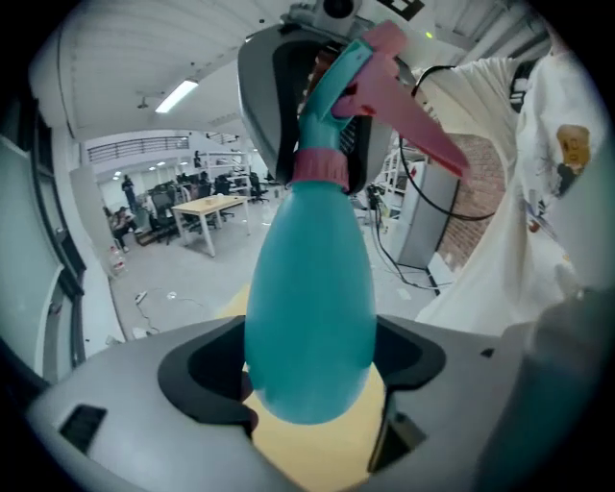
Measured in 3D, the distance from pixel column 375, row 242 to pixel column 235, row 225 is 2.98 m.
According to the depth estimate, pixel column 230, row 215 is 3.60 m from the camera.
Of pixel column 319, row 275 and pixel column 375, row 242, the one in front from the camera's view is pixel column 319, row 275.
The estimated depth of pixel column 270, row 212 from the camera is 3.93 m.
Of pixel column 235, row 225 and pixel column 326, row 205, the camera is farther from pixel column 235, row 225.
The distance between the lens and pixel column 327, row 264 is 0.07 m.
